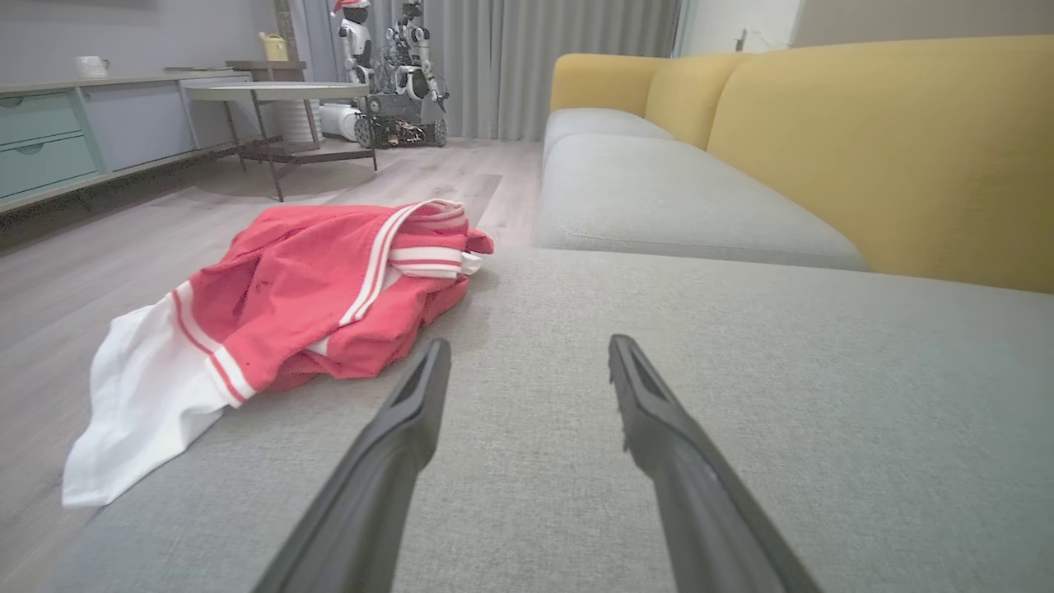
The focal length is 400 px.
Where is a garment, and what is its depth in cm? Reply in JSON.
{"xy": [312, 297], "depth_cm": 29.4}
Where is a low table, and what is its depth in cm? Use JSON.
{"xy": [272, 91], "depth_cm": 163.1}
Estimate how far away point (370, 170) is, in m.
2.375
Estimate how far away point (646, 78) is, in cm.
253.7
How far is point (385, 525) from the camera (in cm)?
6.5
